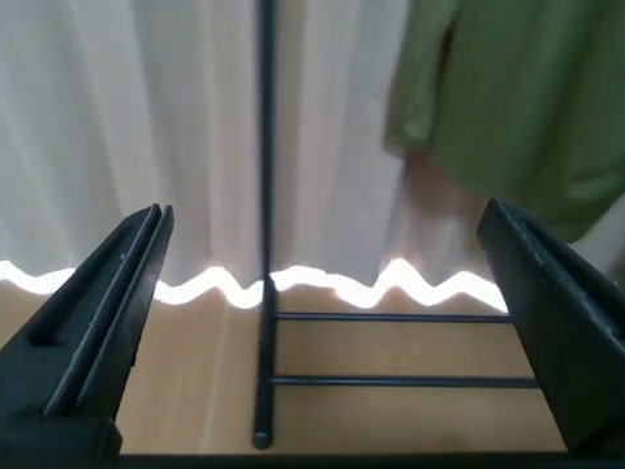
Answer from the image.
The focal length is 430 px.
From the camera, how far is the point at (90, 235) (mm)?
880 mm
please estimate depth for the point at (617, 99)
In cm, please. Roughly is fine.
49 cm
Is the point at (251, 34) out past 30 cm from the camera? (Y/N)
Y
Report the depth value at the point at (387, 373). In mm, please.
836 mm
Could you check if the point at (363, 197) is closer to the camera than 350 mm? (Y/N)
N
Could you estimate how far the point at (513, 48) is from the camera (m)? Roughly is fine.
0.54 m
